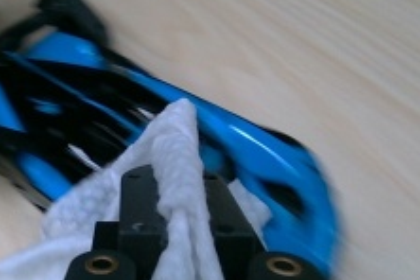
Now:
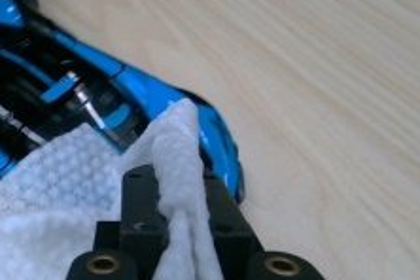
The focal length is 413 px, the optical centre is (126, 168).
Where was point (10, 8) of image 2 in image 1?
[85, 49]
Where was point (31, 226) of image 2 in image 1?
hidden
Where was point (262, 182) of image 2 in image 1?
[360, 220]
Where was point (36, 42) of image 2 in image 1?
[112, 83]
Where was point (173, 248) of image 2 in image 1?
moved
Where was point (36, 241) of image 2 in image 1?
out of view
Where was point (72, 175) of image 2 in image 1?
hidden
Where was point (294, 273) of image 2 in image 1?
on the gripper
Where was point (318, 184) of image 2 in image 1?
out of view
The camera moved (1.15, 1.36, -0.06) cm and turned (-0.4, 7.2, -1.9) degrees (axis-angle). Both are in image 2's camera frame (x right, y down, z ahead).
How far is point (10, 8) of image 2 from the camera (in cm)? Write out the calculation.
Same point in image 1: (85, 49)
Lens distortion: small
With the camera's turn undone = (85, 49) rotated by (0.4, -7.2, 1.9) degrees = (36, 41)
Parallax in y = 41 − 8 = 33 px
Pixels from centre = 41 − 168 = -127 px
Depth = (focal length × move down − pixels from centre × move ahead) / parallax = (413 × 1.36 − (-127) × (-0.06)) / 33 = (561.68 − 7.62) / 33 = 554.06 / 33 = 16.8 cm
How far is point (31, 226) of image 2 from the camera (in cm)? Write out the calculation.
Same point in image 1: hidden, so can't triangulate
Depth by eye ≈ 10.7 cm
